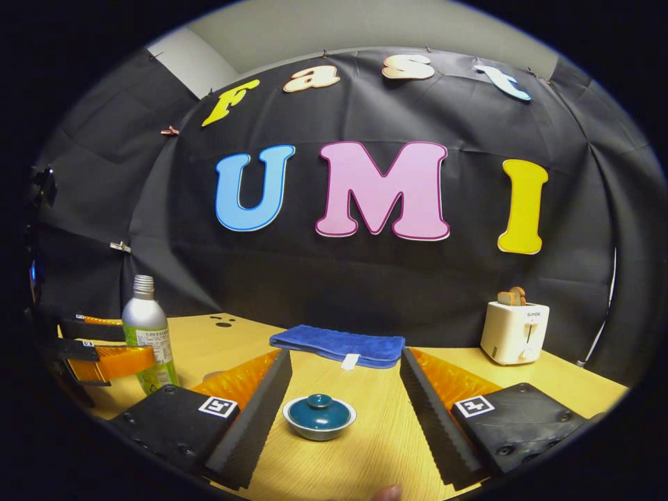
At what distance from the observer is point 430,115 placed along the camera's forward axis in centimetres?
54.4

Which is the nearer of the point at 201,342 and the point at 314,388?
the point at 314,388

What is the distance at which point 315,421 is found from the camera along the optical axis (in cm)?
16.6

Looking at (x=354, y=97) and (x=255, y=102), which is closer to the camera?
(x=354, y=97)

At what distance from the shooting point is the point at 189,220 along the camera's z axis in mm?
813

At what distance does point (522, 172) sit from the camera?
0.417 m

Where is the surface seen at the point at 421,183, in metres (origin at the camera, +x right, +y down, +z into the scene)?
(0.237, -0.211, 0.553)

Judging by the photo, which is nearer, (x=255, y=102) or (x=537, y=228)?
(x=537, y=228)

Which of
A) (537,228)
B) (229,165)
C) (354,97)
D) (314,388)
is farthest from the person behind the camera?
(229,165)

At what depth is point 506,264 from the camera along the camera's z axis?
0.479 metres

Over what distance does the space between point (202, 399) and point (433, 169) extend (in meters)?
0.669

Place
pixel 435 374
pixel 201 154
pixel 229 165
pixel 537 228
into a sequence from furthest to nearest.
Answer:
pixel 201 154 > pixel 229 165 > pixel 537 228 > pixel 435 374

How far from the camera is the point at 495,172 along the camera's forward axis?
1.529 feet

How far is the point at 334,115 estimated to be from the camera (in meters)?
0.644

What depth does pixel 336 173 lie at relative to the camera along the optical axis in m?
0.630

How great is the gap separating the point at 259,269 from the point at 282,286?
10.2 cm

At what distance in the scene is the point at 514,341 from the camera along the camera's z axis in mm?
321

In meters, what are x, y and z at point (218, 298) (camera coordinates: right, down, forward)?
(-0.471, 0.213, 0.795)

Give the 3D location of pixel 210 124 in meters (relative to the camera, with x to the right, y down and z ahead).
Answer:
(-0.637, -0.723, 0.824)

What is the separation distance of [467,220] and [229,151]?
90.1cm

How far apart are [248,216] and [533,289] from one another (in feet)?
3.079

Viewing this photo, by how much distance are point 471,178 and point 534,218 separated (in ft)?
0.740

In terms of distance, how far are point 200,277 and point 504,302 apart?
3.500 feet
